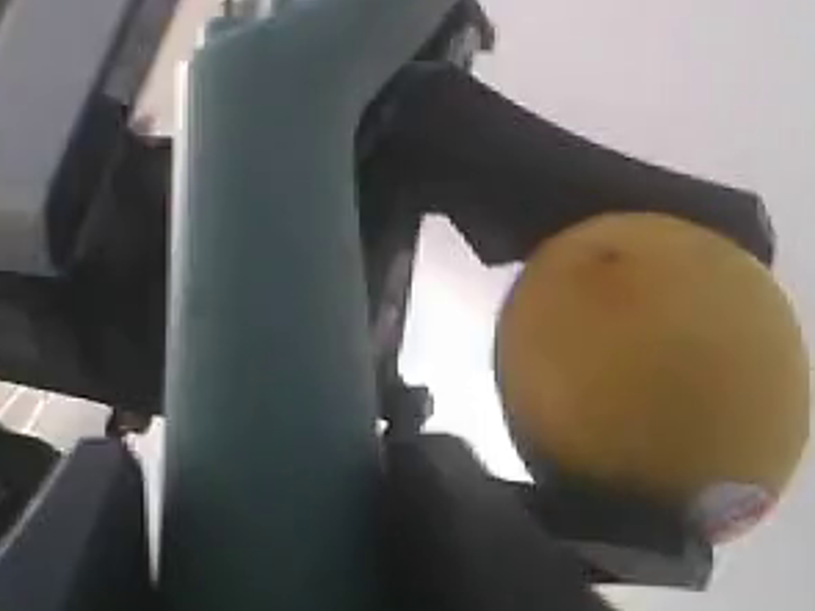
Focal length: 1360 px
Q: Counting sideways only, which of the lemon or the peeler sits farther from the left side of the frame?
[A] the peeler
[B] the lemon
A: B
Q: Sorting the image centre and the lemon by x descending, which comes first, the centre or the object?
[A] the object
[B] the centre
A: A
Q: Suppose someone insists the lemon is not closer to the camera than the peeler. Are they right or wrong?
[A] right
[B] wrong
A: A
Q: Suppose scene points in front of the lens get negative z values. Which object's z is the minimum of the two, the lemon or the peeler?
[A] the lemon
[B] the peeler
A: A
